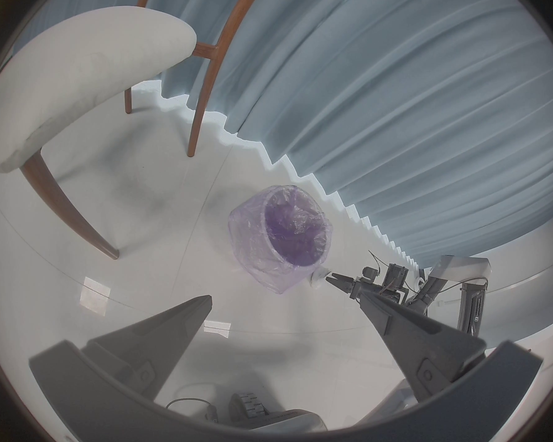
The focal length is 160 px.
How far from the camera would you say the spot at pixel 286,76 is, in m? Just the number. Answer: 0.407
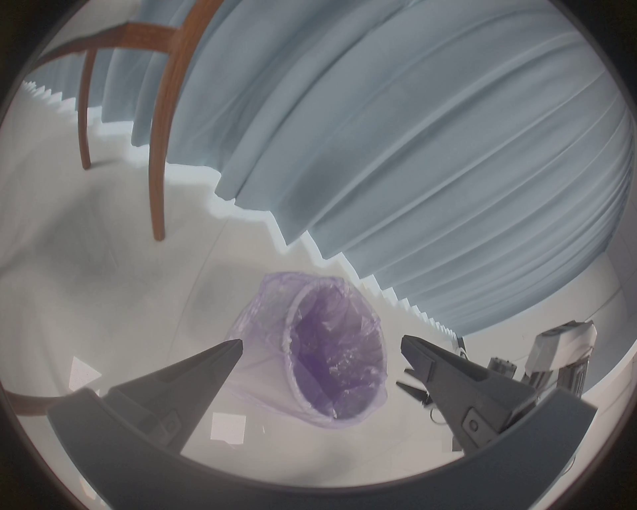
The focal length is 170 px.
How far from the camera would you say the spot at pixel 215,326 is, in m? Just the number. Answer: 0.330
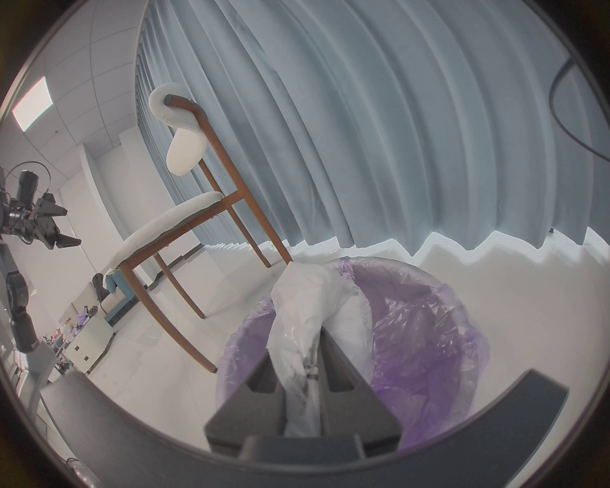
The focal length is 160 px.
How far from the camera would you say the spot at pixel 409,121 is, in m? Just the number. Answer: 0.314
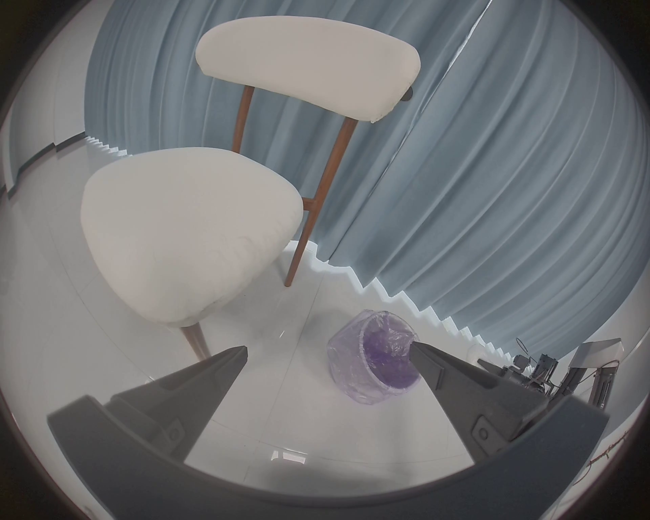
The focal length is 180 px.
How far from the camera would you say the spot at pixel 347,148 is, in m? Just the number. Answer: 0.541
